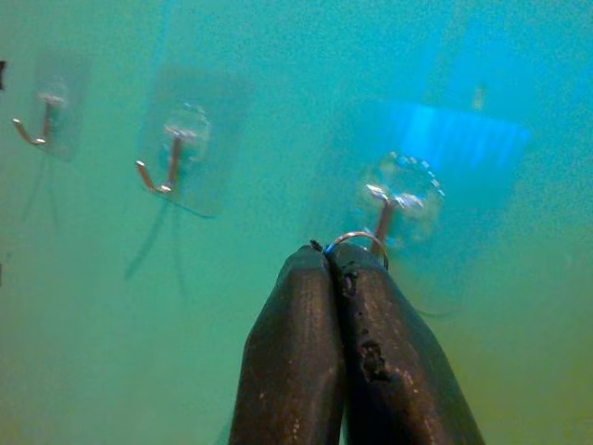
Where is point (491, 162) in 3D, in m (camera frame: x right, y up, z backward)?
(0.062, 0.018, -0.119)

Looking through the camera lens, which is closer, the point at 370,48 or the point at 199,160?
the point at 370,48

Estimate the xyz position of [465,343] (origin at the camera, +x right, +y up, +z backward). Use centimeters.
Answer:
(5.5, -4.1, -12.3)

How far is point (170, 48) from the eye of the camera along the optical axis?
0.599 ft

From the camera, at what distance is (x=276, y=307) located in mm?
71

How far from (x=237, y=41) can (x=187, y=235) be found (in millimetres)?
91

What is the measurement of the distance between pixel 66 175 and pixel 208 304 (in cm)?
12.3

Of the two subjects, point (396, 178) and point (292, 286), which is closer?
point (292, 286)

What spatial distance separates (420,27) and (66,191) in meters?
0.206

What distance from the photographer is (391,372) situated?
0.195 ft

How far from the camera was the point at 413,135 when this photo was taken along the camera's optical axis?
131 millimetres

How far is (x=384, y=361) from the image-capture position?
61mm

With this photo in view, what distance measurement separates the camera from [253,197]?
6.55 inches

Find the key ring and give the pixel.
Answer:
(356,244)

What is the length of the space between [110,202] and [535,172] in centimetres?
19.4

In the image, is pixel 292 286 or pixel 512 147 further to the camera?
pixel 512 147

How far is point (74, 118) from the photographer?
0.214m

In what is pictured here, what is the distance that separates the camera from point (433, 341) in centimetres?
6.8
